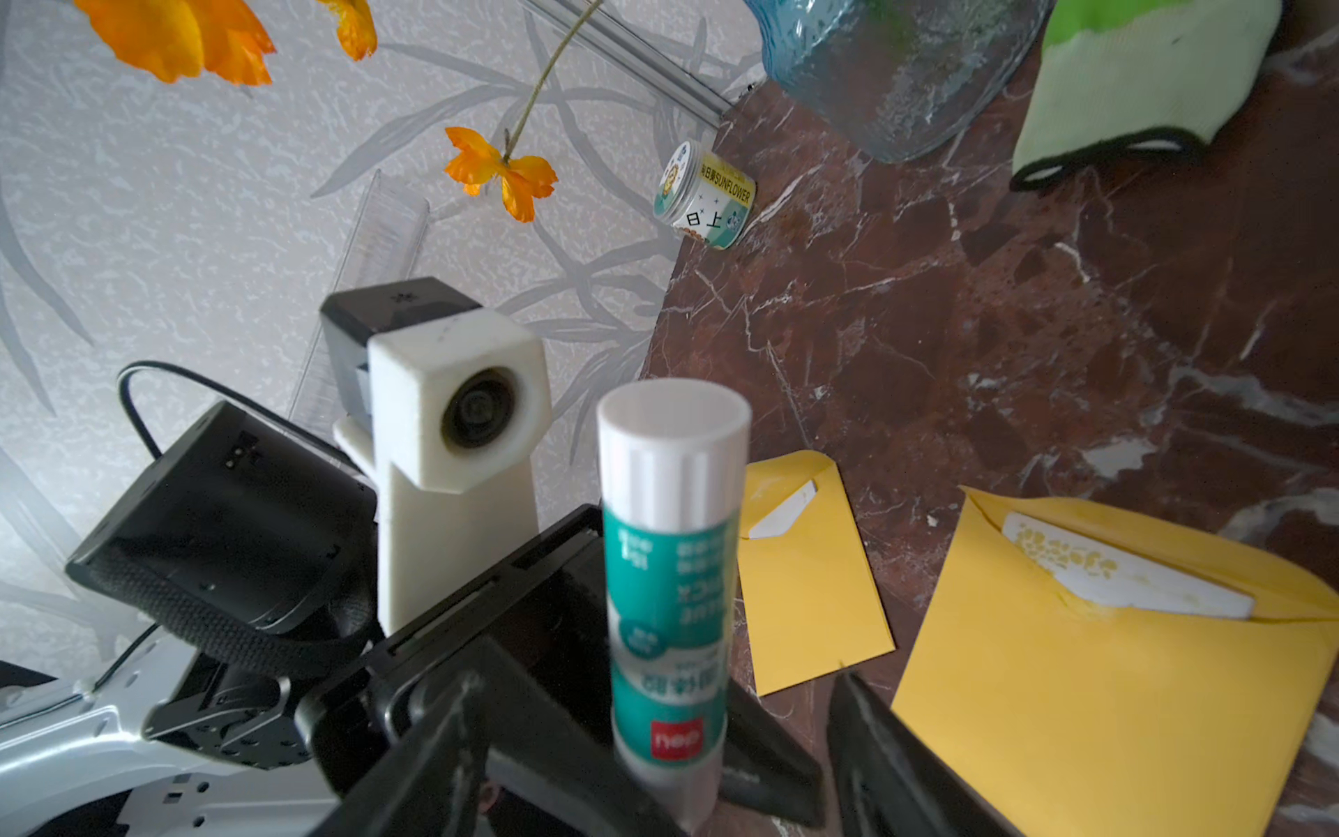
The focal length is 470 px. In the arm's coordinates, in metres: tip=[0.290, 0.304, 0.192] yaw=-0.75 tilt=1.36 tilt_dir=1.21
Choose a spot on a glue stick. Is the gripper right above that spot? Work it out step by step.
Glue stick: at (676, 742)
Spot straight below the gripper: (656, 689)
Gap right in the image: about 0.004 m
Gap up in the image: about -0.009 m
Image right, in the arm's axes = (cos(yaw), sin(yaw)) = (cos(-0.75), sin(-0.75)) = (0.732, -0.682)
Image up, in the arm's axes = (-sin(yaw), cos(yaw)) = (0.682, 0.732)
Move = gap right * image right + gap up * image up = 0.004 * (0.732, -0.682) + (-0.009) * (0.682, 0.732) = (-0.003, -0.009) m
Target = tip + move = (0.290, 0.304) + (-0.003, -0.009) = (0.287, 0.295) m
Distance to move = sqrt((-0.003)^2 + (-0.009)^2) = 0.009 m
Lined up (within 0.02 m)? 0.009 < 0.02, so yes
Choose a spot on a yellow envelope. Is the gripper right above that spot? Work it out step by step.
Yellow envelope: at (1123, 722)
Spot straight below the gripper: (656, 689)
Gap right in the image: about 0.006 m
Gap up in the image: about 0.007 m (as if seen from straight overhead; perspective puts the point's pixel below the landing spot)
Image right, in the arm's axes = (cos(yaw), sin(yaw)) = (cos(-0.75), sin(-0.75)) = (0.732, -0.682)
Image up, in the arm's axes = (-sin(yaw), cos(yaw)) = (0.682, 0.732)
Move = gap right * image right + gap up * image up = 0.006 * (0.732, -0.682) + 0.007 * (0.682, 0.732) = (0.009, 0.001) m
Target = tip + move = (0.290, 0.304) + (0.009, 0.001) = (0.299, 0.305) m
Distance to move = sqrt(0.009^2 + 0.001^2) = 0.009 m
Lined up (within 0.02 m)? 0.009 < 0.02, so yes
